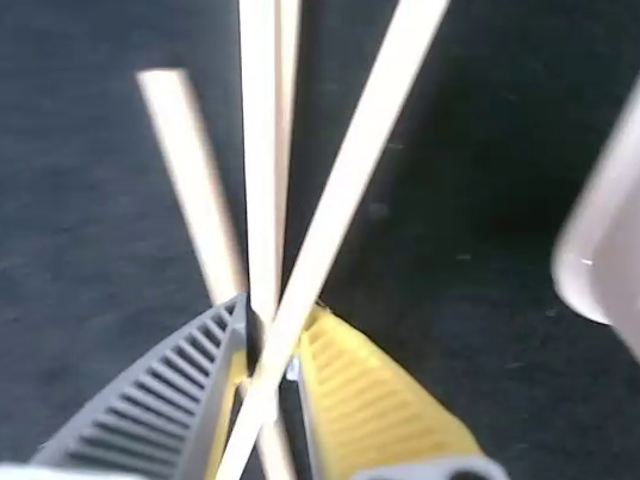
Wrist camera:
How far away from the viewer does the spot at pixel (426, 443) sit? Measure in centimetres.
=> About 8.8 cm.
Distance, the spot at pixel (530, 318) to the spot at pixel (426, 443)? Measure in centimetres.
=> About 5.9 cm.
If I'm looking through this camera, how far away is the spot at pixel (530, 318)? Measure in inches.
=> About 5.3 in.
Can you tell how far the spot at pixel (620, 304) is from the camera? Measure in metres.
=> About 0.114 m.
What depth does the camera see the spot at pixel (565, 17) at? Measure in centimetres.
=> About 10.1 cm.
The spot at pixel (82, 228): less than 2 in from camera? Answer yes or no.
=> No.
